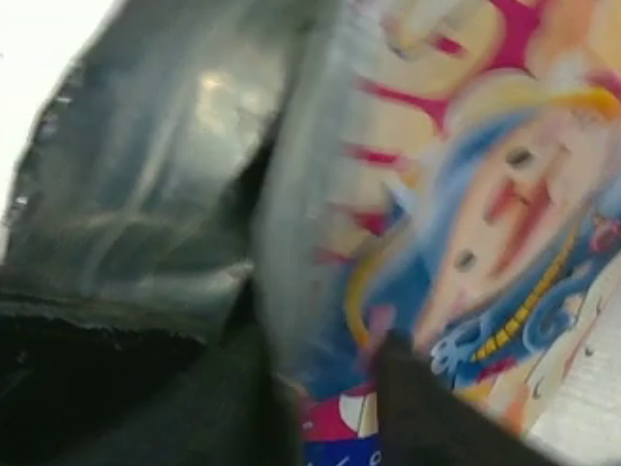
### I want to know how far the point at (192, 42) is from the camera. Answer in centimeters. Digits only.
11.5

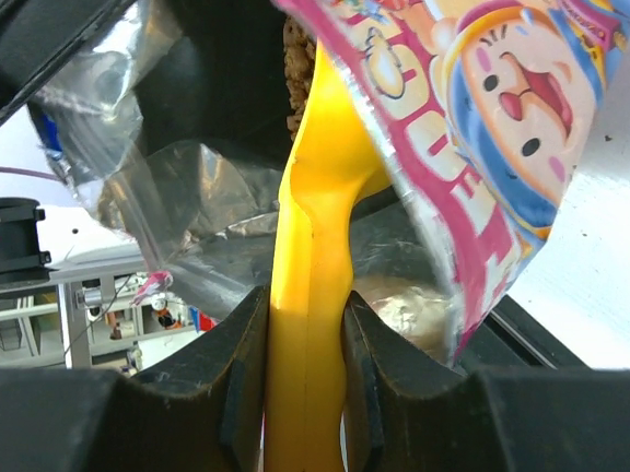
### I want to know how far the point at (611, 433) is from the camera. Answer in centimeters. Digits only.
3.0

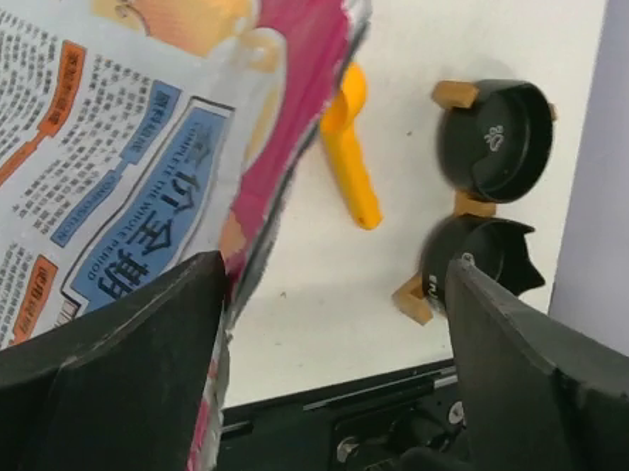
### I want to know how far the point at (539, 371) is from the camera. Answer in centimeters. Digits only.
7.5

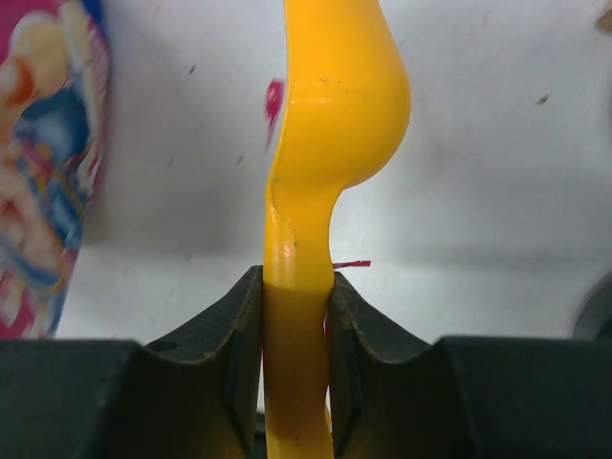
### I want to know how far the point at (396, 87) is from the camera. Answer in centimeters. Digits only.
12.8

